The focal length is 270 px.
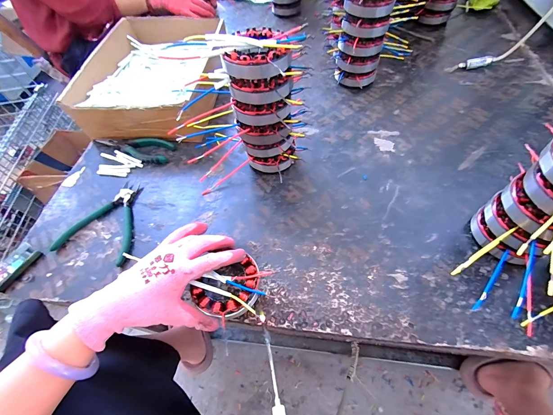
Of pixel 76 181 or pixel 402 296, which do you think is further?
pixel 76 181

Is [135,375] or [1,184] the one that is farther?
[1,184]

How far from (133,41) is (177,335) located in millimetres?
682

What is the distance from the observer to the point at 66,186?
0.469 meters

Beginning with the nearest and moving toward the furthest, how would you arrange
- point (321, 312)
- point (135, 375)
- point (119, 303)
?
point (119, 303) < point (321, 312) < point (135, 375)

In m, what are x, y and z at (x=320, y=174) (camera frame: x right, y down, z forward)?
(0.075, -0.056, 0.454)

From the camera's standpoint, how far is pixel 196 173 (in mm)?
474

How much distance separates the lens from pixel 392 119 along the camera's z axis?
521 millimetres

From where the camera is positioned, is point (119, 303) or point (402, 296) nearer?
point (119, 303)

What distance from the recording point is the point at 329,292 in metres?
0.346

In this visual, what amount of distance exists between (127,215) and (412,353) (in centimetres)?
70.3

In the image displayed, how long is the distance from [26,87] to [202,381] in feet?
4.381

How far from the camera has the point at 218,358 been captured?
799 mm

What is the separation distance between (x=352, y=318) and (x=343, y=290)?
0.112ft

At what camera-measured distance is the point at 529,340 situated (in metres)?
0.298

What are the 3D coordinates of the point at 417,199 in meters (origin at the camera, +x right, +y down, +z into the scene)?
(0.220, -0.013, 0.415)

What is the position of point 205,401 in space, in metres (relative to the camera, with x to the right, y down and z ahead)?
(-0.201, 0.547, 0.751)

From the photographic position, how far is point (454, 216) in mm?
395

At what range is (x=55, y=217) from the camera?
43.4cm

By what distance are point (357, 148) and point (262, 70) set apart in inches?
9.62

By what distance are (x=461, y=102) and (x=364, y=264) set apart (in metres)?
0.414

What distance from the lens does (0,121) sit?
1.173 metres

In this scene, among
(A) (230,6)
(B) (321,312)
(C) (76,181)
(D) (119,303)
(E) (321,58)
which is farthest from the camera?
(A) (230,6)
